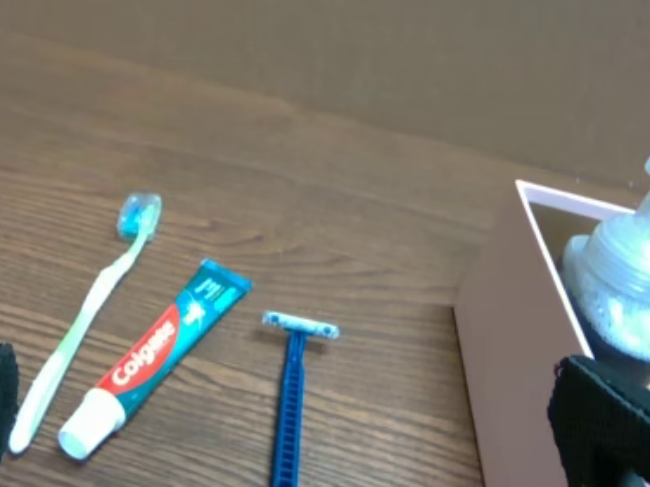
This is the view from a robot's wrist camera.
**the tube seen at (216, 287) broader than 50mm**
nope

